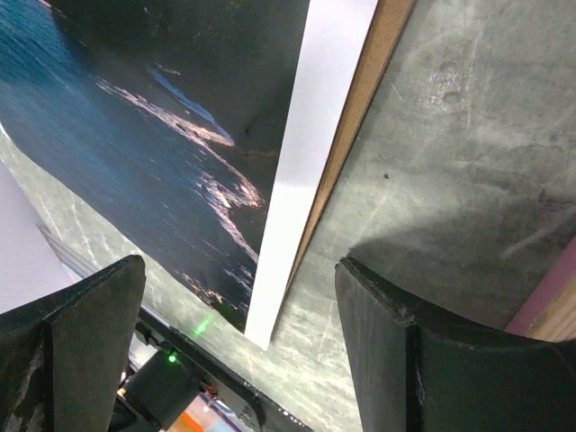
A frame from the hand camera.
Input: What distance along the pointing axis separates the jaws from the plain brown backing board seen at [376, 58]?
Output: Still 0.2 inches.
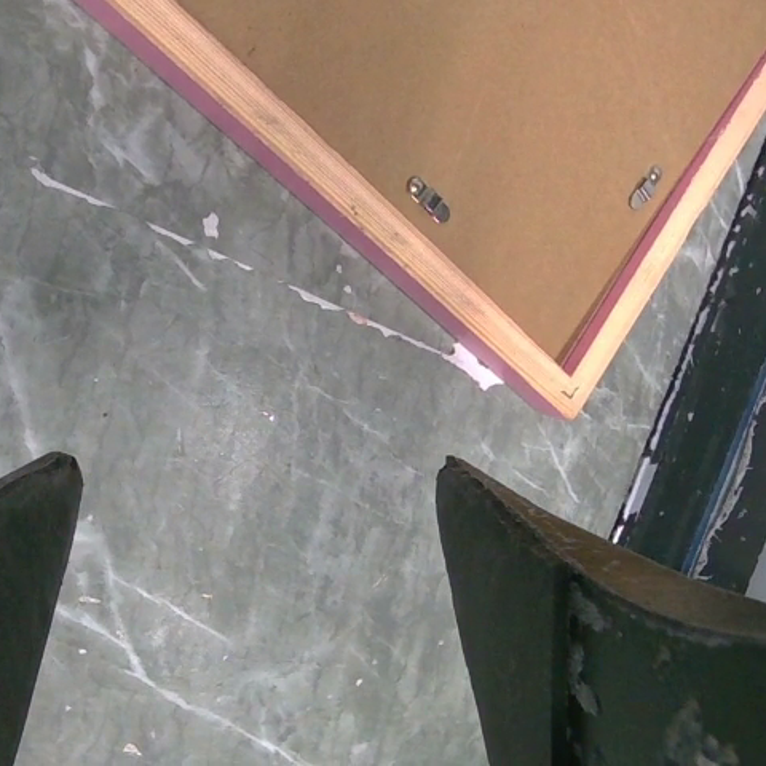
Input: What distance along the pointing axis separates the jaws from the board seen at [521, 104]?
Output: Still 7.2 inches.
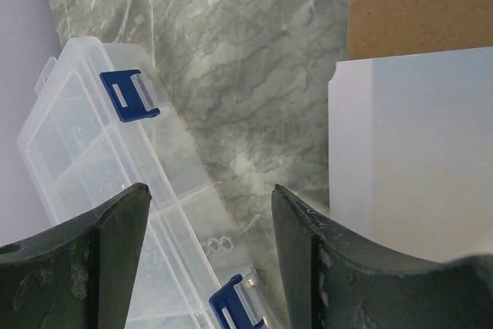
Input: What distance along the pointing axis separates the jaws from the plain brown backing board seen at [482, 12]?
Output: Still 0.5 inches.
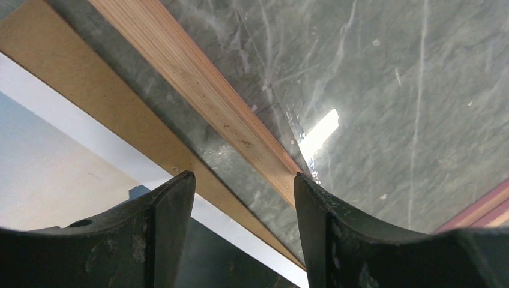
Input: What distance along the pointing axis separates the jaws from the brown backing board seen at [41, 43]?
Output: Still 0.9 inches.
